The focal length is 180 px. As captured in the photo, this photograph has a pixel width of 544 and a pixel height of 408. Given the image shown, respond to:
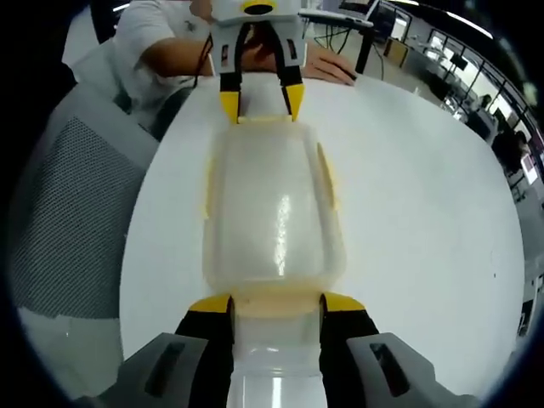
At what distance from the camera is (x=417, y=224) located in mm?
164

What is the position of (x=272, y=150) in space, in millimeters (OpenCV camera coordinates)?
(-2, -61, 179)

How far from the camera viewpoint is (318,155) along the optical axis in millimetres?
191

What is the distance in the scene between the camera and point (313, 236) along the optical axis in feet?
0.512

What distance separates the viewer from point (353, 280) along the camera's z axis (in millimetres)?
142

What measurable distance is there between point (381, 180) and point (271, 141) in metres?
0.136

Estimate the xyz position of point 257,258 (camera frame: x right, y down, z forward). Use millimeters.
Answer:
(-13, 37, 132)

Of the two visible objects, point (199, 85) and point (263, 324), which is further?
point (199, 85)

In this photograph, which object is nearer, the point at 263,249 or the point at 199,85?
the point at 263,249

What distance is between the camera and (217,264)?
0.437 ft

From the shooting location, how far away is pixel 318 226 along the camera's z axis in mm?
162

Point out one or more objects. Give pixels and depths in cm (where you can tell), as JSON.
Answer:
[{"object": "container", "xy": [274, 213], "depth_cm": 15.4}, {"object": "chair", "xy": [64, 213]}]

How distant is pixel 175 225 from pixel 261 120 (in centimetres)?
16.9

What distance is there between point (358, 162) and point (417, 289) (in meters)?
0.164

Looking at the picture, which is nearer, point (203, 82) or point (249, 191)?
point (249, 191)

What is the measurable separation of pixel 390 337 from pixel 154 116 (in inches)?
27.10

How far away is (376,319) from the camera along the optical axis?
0.413 ft

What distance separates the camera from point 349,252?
0.501ft
